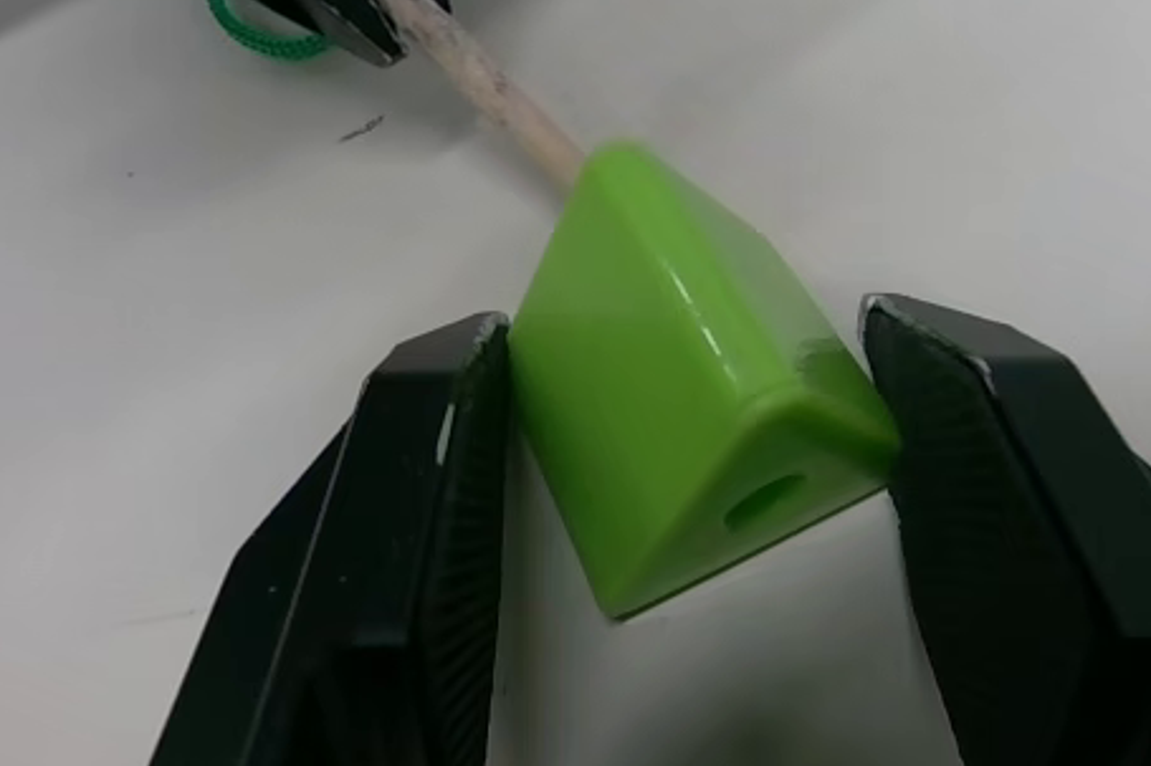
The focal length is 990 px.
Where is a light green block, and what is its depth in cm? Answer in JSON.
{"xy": [681, 385], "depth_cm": 7.6}
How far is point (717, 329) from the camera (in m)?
0.075
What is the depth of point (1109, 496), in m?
0.063
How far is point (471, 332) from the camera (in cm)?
9.1
